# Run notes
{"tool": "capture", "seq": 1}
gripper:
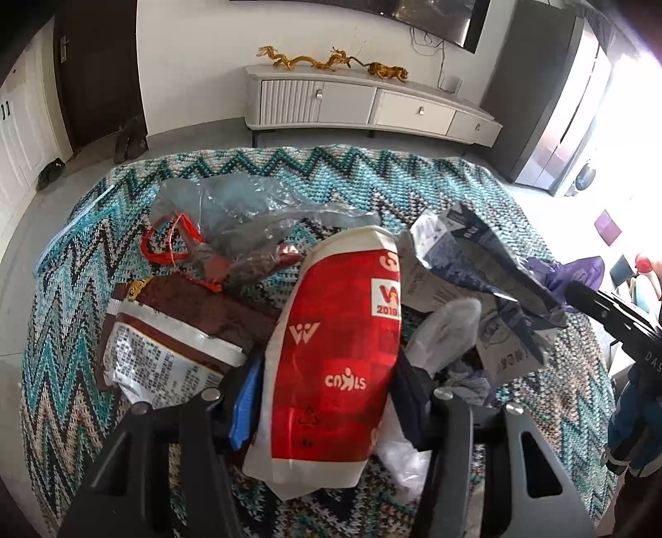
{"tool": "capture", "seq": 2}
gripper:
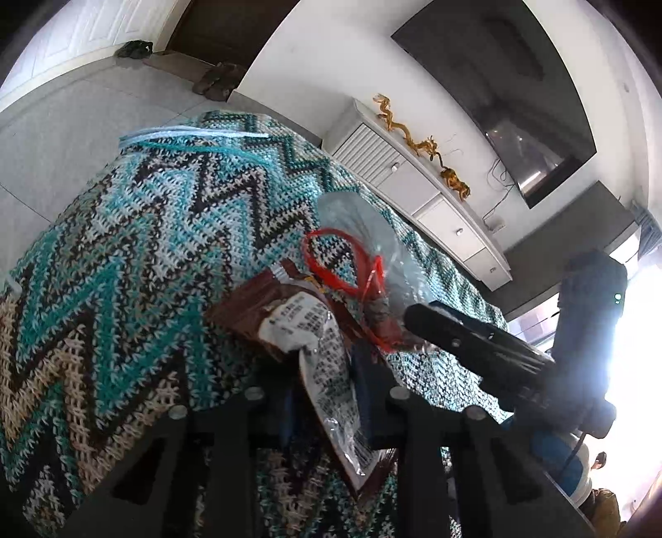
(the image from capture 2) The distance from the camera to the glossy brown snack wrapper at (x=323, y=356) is 0.10 meters.
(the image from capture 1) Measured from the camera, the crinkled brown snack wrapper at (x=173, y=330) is 0.11 meters away.
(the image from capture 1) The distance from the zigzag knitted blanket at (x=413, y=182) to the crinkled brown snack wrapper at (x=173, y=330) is 0.27 meters.
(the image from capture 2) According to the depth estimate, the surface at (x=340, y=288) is 0.17 meters from the camera.
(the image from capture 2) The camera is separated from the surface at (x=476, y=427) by 0.06 meters.
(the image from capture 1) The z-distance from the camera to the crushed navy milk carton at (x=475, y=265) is 0.14 meters.
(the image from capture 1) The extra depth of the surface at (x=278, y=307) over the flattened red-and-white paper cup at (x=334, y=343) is 0.06 meters.
